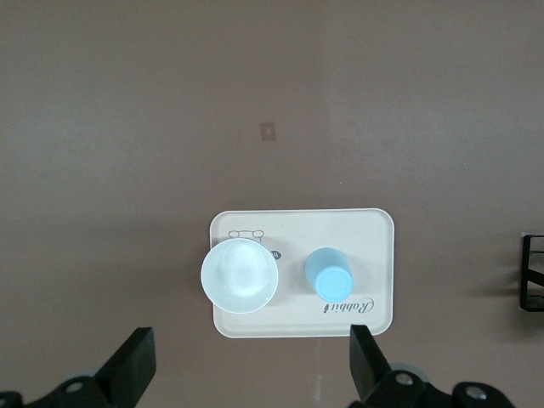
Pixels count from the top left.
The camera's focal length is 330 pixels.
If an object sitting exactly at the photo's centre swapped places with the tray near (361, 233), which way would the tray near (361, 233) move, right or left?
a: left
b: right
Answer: a
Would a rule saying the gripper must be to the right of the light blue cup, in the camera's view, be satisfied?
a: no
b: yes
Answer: a
